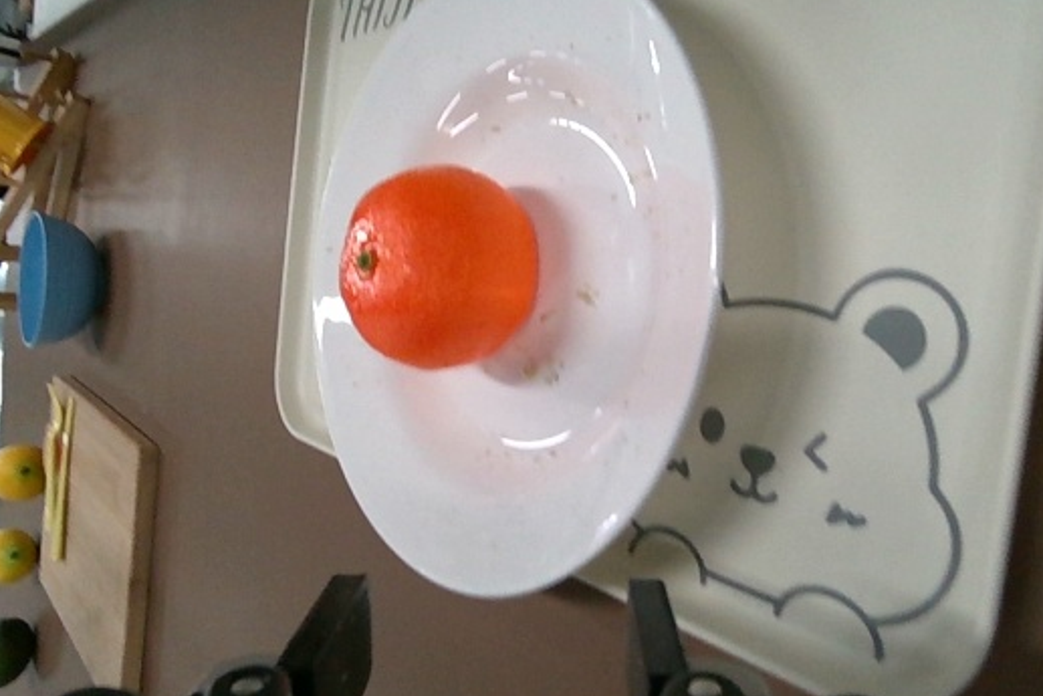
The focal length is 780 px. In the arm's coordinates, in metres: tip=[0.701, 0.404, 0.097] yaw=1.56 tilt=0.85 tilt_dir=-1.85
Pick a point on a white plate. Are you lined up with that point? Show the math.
White plate: pixel (588, 91)
Spot straight below the gripper: (756, 554)
Error right in the image ≈ -0.049 m
Error up in the image ≈ 0.150 m
Image right, in the arm's axes = (cos(yaw), sin(yaw)) = (cos(1.56), sin(1.56)) = (0.011, 1.000)
Image up, in the arm's axes = (-sin(yaw), cos(yaw)) = (-1.000, 0.011)
Move = error right * image right + error up * image up = -0.049 * (0.011, 1.000) + 0.150 * (-1.000, 0.011) = (-0.151, -0.047) m
New position = tip + move = (0.701, 0.404) + (-0.151, -0.047) = (0.550, 0.357) m
Length of the move = sqrt((-0.151)^2 + (-0.047)^2) = 0.158 m
Lined up (within 0.02 m)? 0.158 >= 0.02, so no
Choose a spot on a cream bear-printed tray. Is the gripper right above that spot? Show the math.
Cream bear-printed tray: pixel (870, 152)
Spot straight below the gripper: (756, 554)
Error right in the image ≈ 0.040 m
Error up in the image ≈ 0.111 m
Image right, in the arm's axes = (cos(yaw), sin(yaw)) = (cos(1.56), sin(1.56)) = (0.011, 1.000)
Image up, in the arm's axes = (-sin(yaw), cos(yaw)) = (-1.000, 0.011)
Move = error right * image right + error up * image up = 0.040 * (0.011, 1.000) + 0.111 * (-1.000, 0.011) = (-0.111, 0.041) m
New position = tip + move = (0.701, 0.404) + (-0.111, 0.041) = (0.590, 0.445) m
Length of the move = sqrt((-0.111)^2 + 0.041^2) = 0.118 m
Lined up (within 0.02 m)? 0.118 >= 0.02, so no
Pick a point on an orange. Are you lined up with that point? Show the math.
Orange: pixel (438, 265)
Spot straight below the gripper: (756, 554)
Error right in the image ≈ -0.081 m
Error up in the image ≈ 0.091 m
Image right, in the arm's axes = (cos(yaw), sin(yaw)) = (cos(1.56), sin(1.56)) = (0.011, 1.000)
Image up, in the arm's axes = (-sin(yaw), cos(yaw)) = (-1.000, 0.011)
Move = error right * image right + error up * image up = -0.081 * (0.011, 1.000) + 0.091 * (-1.000, 0.011) = (-0.092, -0.080) m
New position = tip + move = (0.701, 0.404) + (-0.092, -0.080) = (0.609, 0.324) m
Length of the move = sqrt((-0.092)^2 + (-0.080)^2) = 0.122 m
Lined up (within 0.02 m)? 0.122 >= 0.02, so no
